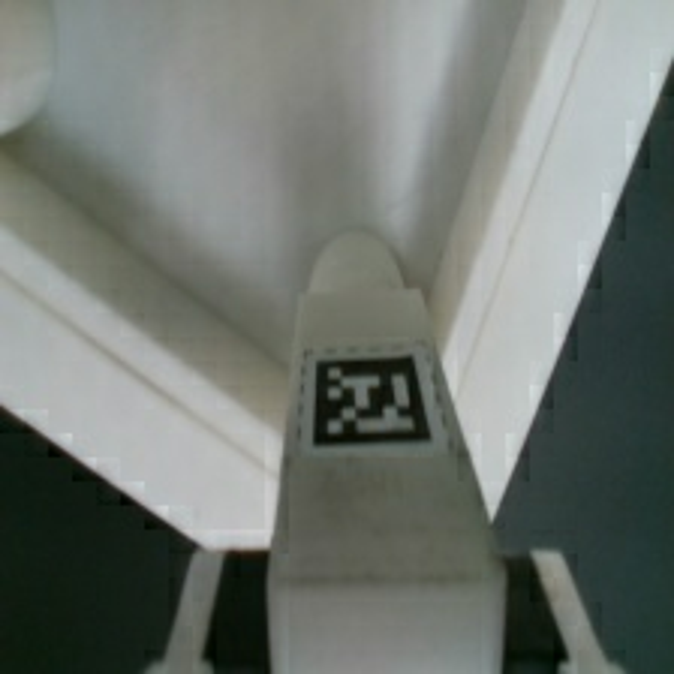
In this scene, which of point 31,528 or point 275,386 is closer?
point 275,386

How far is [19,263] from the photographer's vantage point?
12.3 centimetres

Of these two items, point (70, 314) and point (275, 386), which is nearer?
point (70, 314)

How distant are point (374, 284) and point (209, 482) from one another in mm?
57

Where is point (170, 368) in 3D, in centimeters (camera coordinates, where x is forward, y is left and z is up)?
(12.8, 4.6, -0.6)

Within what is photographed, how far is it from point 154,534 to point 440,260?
0.370 ft

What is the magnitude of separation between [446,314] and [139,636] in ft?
0.432

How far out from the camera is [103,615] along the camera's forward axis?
6.91 inches

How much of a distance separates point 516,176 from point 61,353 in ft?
0.396

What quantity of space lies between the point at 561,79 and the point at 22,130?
0.148 metres

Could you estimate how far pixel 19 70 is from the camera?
124mm

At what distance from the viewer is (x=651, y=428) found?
16.5 centimetres

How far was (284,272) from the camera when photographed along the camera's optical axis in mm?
149

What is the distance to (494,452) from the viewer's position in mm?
134

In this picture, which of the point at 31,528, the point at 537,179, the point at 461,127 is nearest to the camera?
the point at 537,179

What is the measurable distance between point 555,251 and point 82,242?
0.426ft

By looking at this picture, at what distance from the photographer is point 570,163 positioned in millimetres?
118

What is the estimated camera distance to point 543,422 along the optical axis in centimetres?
16.4

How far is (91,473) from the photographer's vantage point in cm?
16.4

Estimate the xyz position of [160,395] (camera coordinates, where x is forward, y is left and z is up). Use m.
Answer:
(0.129, 0.049, -0.010)

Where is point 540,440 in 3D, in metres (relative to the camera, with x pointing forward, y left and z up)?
(0.165, -0.069, -0.021)

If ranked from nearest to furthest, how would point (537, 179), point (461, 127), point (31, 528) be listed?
point (537, 179)
point (461, 127)
point (31, 528)
